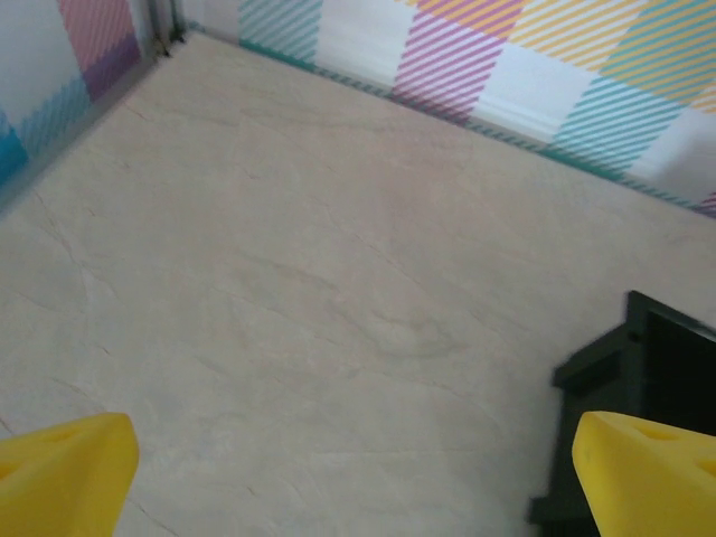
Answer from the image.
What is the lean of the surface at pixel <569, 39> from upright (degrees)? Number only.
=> 2
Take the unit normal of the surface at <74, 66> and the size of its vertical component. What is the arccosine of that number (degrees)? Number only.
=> 87
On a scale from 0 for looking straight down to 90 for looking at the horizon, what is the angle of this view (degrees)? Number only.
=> 35
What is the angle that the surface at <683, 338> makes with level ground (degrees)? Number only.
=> 80
